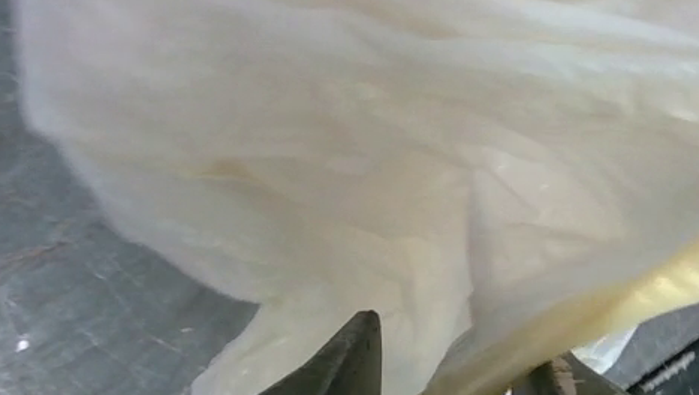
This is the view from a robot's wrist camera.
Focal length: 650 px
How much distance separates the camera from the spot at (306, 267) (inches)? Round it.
Approximately 11 inches
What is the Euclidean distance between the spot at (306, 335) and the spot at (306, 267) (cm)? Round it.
Approximately 3 centimeters
